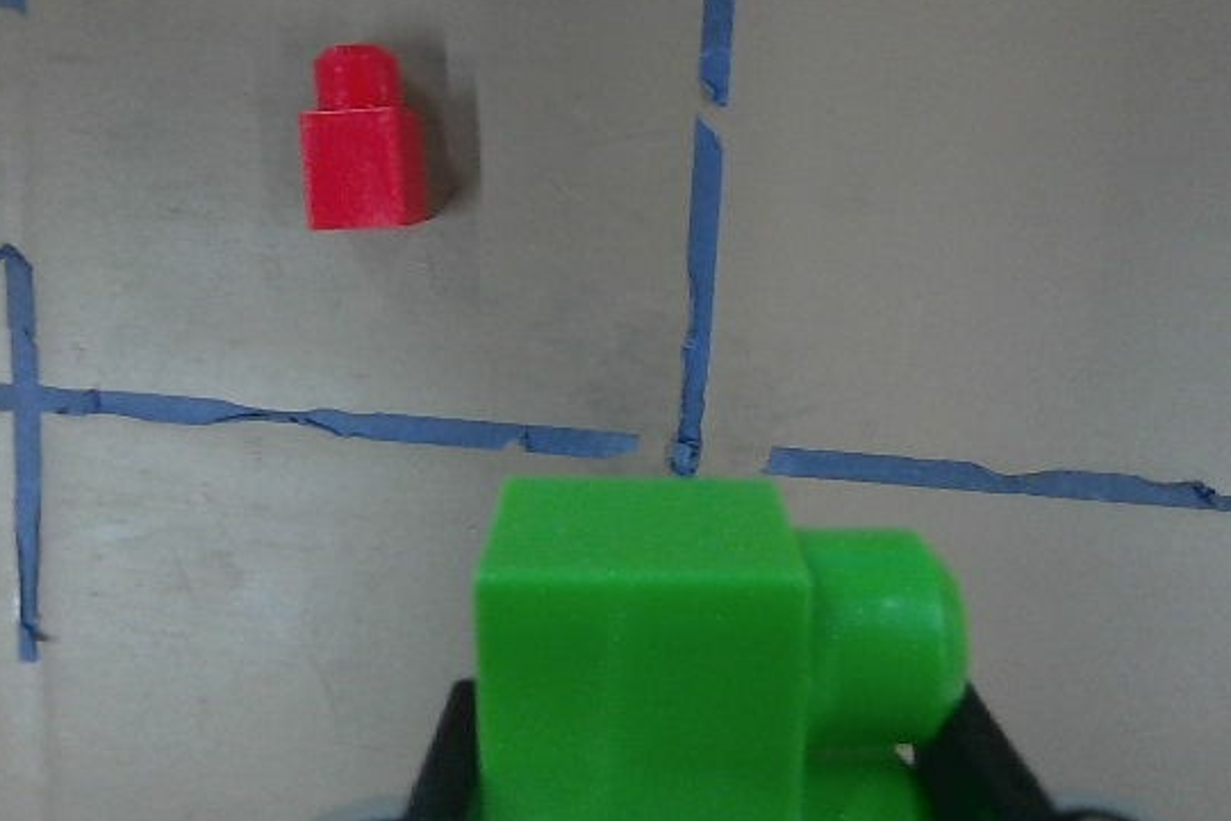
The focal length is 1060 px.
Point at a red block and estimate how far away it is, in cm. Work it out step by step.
Position in the image: (365, 173)
Endpoints: (353, 47), (370, 225)
Size in pixels = sqrt((370 - 353)^2 + (225 - 47)^2) = 179 px
Real size: about 5.6 cm
Depth = focal length * real size / size in pixels = 1060 * 5.6 / 179 = 33.2 cm
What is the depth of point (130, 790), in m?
0.406
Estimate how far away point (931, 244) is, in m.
0.354
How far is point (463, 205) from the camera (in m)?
0.361
